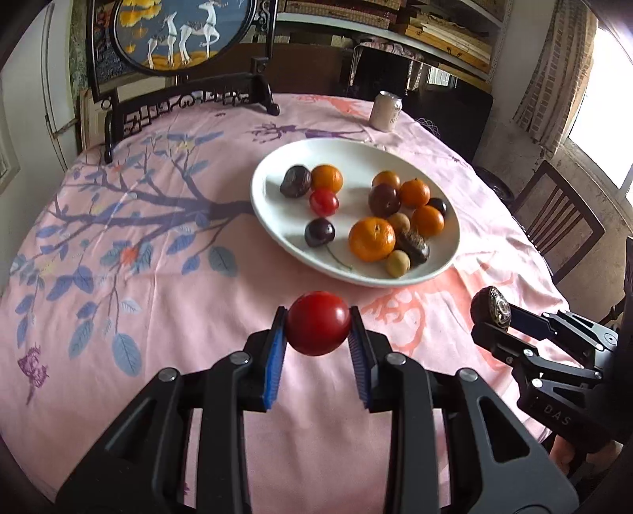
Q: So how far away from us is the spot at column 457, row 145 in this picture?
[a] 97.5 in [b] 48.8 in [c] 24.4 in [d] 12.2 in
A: [b]
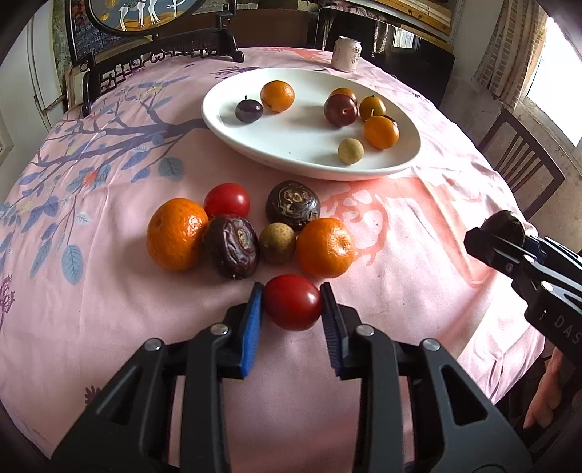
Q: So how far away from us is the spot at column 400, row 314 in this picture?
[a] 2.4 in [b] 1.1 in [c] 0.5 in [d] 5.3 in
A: [d]
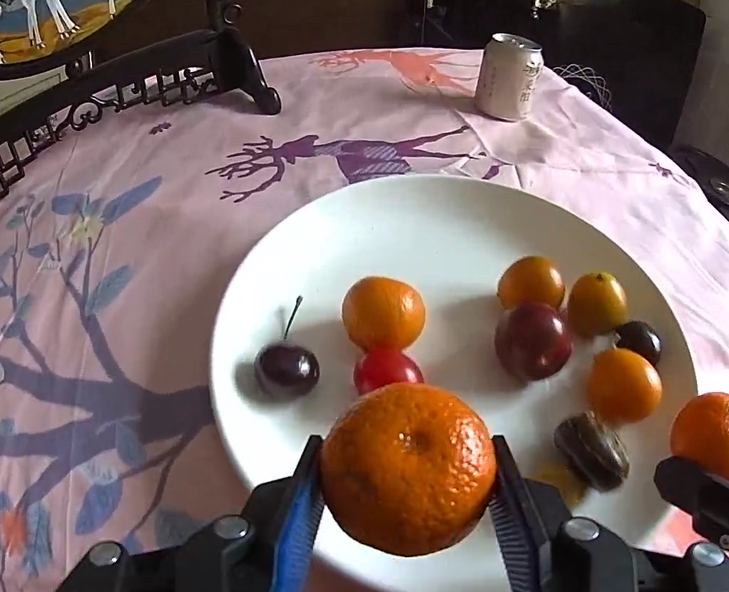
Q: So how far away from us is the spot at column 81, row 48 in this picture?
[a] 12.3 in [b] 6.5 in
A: [a]
